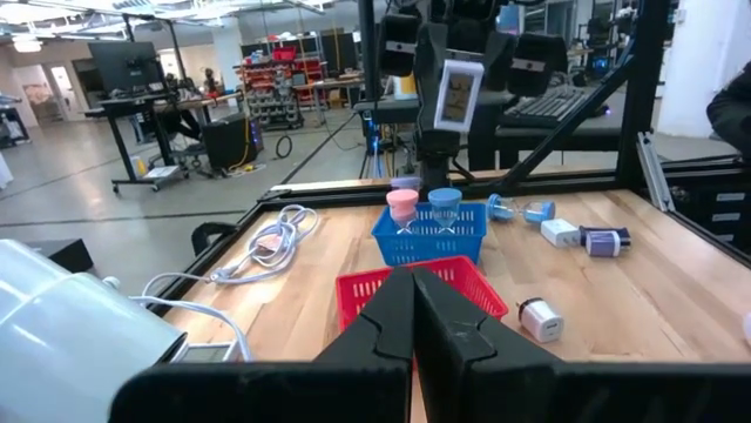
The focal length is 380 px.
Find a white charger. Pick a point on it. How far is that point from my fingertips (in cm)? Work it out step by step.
Where the fingertips would meet: at (414, 281), depth: about 11.0 cm
White charger: at (541, 321), depth: about 36.7 cm
Forward = object depth - fingertip depth = 36.7 - 11.0 = 25.7 cm
Right of the fingertips: about 14.8 cm
Down from the fingertips: about 8.4 cm
Straight-line distance = sqrt(forward^2 + right^2 + down^2) = sqrt(25.7^2 + 14.8^2 + 8.4^2) = 30.8 cm
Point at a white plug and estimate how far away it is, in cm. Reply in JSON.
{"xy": [559, 230], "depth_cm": 54.0}
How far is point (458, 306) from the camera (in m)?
0.08
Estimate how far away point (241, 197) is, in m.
3.41
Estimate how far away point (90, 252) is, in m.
2.70
